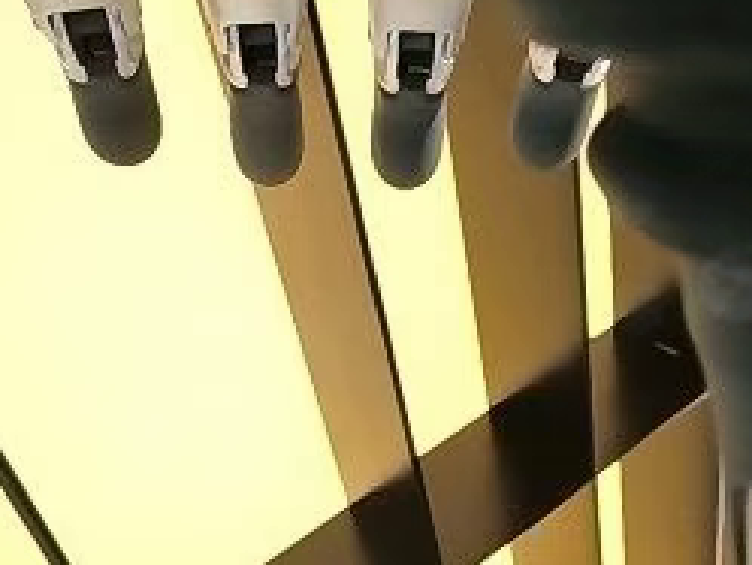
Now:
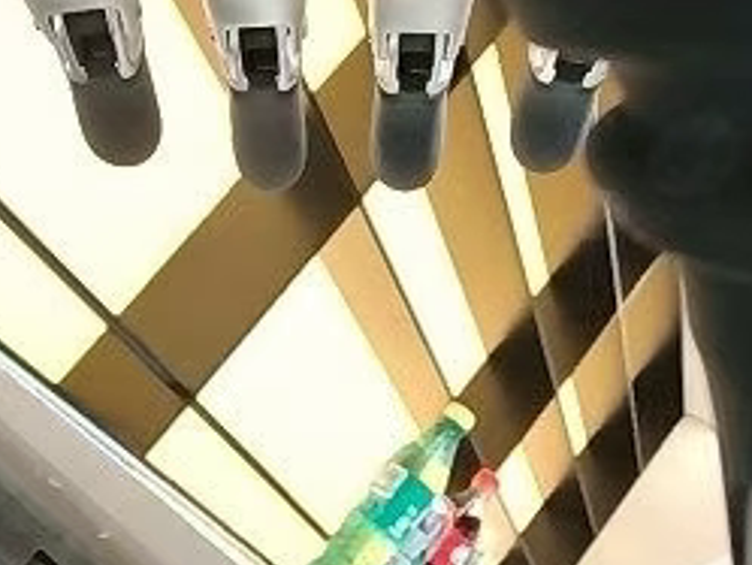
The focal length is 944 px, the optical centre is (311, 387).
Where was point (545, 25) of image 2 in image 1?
on the gripper
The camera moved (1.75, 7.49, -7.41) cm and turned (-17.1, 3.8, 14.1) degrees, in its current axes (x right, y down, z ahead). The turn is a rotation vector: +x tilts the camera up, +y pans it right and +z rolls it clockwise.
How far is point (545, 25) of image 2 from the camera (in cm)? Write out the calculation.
Match in image 1: it moves with the camera, so can't triangulate
Depth by eye ≈ 6.9 cm
